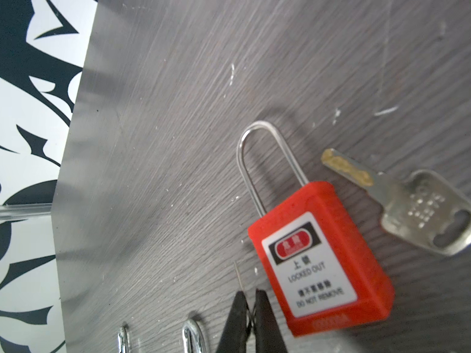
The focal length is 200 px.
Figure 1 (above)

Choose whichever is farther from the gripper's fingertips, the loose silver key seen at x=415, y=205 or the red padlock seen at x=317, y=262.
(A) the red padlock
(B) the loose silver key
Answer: (B)
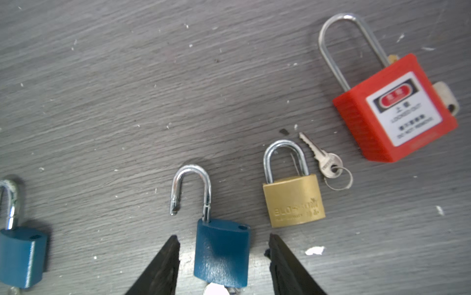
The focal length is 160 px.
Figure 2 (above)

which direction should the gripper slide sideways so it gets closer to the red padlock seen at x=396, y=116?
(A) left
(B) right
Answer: (B)
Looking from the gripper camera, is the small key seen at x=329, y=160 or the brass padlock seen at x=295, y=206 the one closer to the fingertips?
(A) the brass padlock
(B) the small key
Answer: (A)
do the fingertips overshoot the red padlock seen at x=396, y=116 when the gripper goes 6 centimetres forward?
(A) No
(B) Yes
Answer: (B)
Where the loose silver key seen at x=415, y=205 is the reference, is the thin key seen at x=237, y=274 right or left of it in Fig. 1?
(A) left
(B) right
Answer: (A)
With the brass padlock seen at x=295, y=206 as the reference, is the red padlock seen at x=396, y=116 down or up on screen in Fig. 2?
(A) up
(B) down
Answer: (A)
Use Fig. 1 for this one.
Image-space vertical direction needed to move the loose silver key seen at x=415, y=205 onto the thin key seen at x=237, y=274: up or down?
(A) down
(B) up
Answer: (A)
